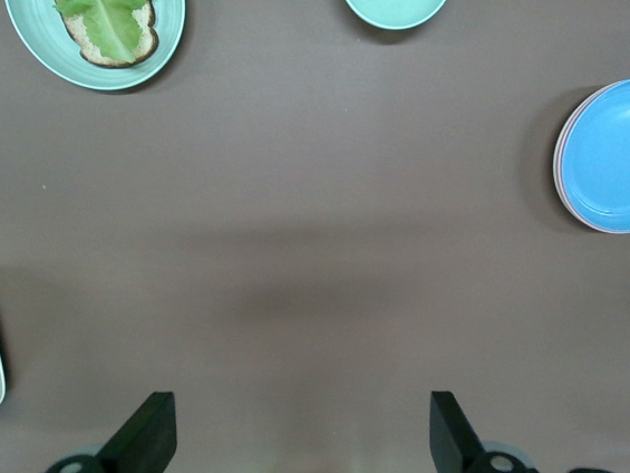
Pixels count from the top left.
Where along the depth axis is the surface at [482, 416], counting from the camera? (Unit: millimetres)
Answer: Roughly 663 mm.
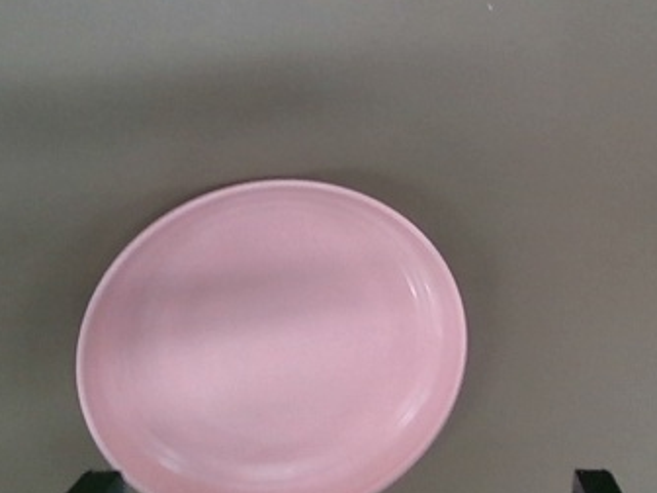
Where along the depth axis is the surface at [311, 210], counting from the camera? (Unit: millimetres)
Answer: Roughly 388 mm.
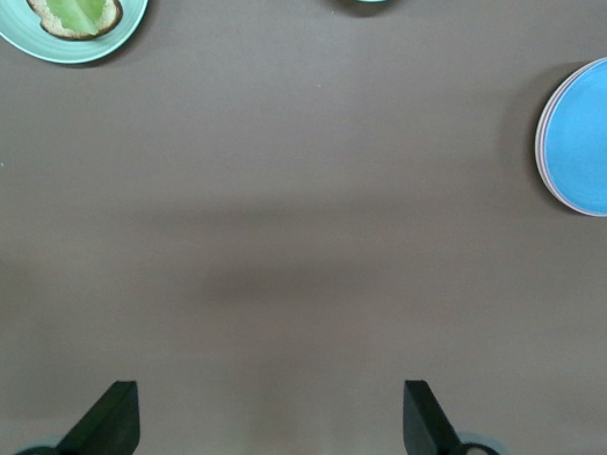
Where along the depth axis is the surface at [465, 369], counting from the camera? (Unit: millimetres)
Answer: Roughly 662 mm.
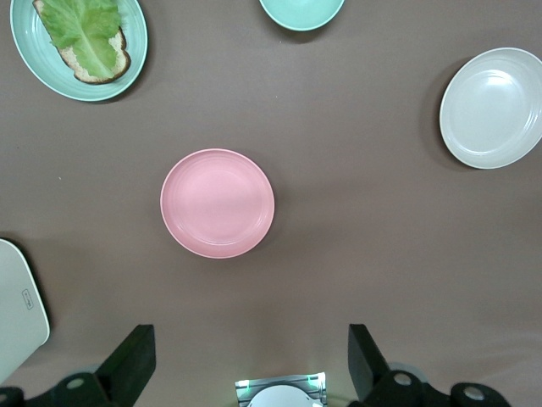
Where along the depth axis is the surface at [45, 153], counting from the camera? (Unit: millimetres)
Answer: Roughly 564 mm.
